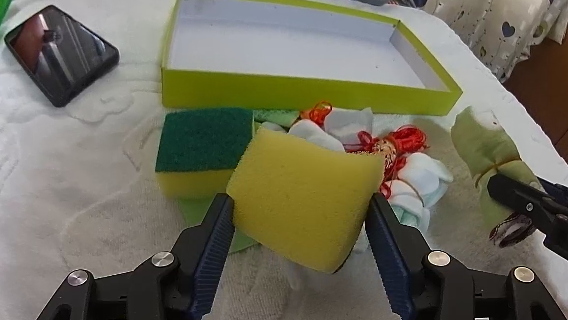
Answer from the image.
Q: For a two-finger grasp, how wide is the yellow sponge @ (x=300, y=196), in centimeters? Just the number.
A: 5.5
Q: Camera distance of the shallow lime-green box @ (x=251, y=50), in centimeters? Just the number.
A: 27.9
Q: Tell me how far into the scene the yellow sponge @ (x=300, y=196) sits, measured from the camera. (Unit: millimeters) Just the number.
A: 113
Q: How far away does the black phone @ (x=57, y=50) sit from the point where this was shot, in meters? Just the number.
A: 0.207
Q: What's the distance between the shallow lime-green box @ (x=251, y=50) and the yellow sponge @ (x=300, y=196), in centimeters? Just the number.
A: 19.7
